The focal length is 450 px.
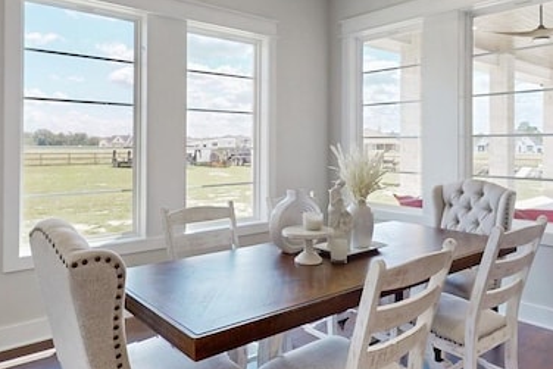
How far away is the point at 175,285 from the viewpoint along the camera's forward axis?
1765 millimetres

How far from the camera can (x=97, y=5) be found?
3377mm

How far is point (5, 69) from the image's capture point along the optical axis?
303 cm

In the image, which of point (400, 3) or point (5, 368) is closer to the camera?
point (5, 368)

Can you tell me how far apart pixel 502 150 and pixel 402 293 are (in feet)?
5.34

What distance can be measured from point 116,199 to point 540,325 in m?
3.27

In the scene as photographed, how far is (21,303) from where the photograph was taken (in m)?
3.18

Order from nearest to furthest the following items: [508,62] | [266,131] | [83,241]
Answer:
[83,241] → [508,62] → [266,131]

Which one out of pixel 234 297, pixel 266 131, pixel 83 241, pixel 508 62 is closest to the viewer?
pixel 83 241

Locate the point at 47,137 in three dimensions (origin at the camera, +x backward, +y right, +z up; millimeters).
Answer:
(-3307, -1556, 331)

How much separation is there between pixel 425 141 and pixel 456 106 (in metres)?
0.41

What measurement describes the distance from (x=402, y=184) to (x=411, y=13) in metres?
1.54

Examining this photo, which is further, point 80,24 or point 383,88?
point 383,88

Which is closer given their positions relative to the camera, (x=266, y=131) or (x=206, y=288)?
(x=206, y=288)

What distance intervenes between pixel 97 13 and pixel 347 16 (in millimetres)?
2296

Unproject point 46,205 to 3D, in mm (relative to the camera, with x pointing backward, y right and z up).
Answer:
(-3322, -1564, -135)

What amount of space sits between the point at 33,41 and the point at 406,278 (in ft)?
9.88

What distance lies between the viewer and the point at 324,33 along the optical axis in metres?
4.63

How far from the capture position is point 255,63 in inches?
170

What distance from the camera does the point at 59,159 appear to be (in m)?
3.35

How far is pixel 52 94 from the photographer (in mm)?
3306

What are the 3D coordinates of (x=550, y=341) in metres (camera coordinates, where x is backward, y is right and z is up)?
(-2.86, 1.81, -1.04)

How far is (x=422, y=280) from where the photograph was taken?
1.43m
